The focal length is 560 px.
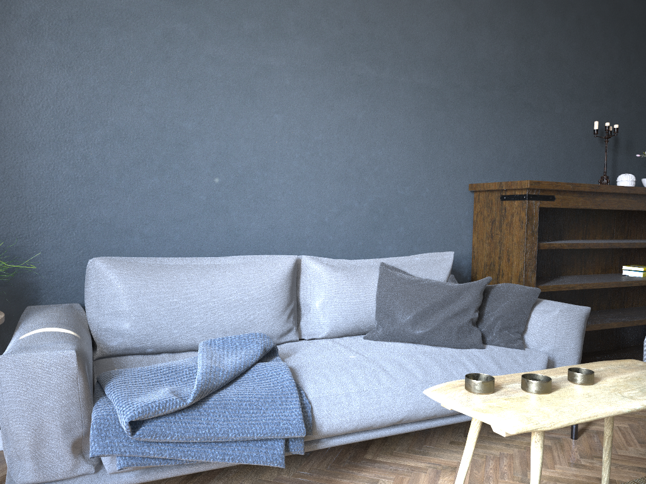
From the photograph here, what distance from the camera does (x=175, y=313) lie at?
215cm

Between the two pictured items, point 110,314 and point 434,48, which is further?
point 434,48

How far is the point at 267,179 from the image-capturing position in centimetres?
271

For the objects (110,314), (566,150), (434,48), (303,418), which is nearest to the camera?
(303,418)

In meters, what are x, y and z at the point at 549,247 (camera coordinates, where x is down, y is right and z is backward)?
(-0.02, 1.23, -3.03)

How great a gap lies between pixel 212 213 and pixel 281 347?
711 mm

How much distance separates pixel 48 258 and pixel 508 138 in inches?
102

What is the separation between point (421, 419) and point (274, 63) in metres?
1.75

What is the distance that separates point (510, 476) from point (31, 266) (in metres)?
2.06

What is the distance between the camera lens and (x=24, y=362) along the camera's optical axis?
58.5 inches

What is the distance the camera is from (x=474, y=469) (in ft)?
7.11

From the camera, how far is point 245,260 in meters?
2.39

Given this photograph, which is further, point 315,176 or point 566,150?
point 566,150

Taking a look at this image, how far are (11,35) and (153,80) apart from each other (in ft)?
1.81

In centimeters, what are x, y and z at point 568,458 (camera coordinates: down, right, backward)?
(85, 100, -228)

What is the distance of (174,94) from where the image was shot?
2.49 m

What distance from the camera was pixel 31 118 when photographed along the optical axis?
7.37ft

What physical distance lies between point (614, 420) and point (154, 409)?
2252 mm

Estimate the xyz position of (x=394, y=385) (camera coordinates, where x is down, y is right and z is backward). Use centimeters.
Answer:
(48, 26, -201)

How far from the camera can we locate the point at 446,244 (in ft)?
10.5

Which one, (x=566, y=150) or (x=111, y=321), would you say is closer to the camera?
(x=111, y=321)

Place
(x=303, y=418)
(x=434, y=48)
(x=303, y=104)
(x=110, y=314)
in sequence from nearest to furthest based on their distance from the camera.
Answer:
(x=303, y=418)
(x=110, y=314)
(x=303, y=104)
(x=434, y=48)

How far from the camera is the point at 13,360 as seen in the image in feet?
4.84
